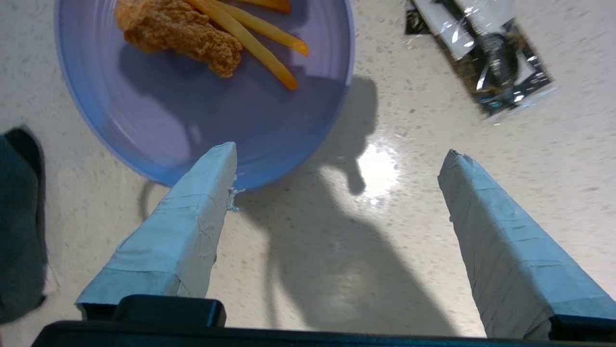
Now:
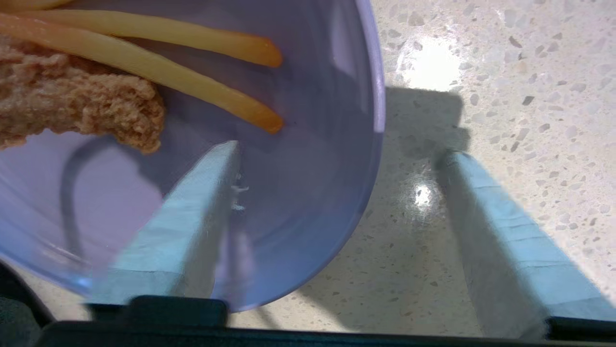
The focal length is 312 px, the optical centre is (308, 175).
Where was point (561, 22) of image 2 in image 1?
[428, 78]
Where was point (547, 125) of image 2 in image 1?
[421, 126]
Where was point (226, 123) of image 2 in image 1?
[265, 81]
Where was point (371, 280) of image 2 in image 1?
[315, 211]
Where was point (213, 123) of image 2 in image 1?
[258, 79]
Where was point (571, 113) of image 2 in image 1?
[431, 122]
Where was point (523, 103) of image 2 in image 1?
[411, 111]
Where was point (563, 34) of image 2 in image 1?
[428, 83]
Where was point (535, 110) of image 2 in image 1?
[416, 116]
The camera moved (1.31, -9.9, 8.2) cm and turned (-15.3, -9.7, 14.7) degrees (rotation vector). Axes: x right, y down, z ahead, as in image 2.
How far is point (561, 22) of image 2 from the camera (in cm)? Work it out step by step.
Same point in image 1: (428, 78)
Lens distortion: small
Corrected for the turn = (428, 78) rotated by (15.3, 9.7, -14.7) degrees = (469, -82)
Shift in y = -82 − 22 = -104 px
Pixels from centre = -82 − 175 = -257 px
Depth = (focal length × move down − pixels from centre × move ahead) ÷ shift = (312 × (-9.9) − (-257) × 8.2) ÷ (-104) = (-3088.8 − (-2107.4)) ÷ (-104) = -981.4 ÷ (-104) = 9.4 cm
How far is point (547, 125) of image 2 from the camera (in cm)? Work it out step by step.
Same point in image 1: (421, 126)
Lens distortion: small
Corrected for the turn = (421, 126) rotated by (15.3, 9.7, -14.7) degrees = (469, -14)
Shift in y = -14 − 125 = -139 px
Pixels from centre = -14 − 175 = -189 px
Depth = (focal length × move down − pixels from centre × move ahead) ÷ shift = (312 × (-9.9) − (-189) × 8.2) ÷ (-139) = (-3088.8 − (-1549.8)) ÷ (-139) = -1539 ÷ (-139) = 11.1 cm
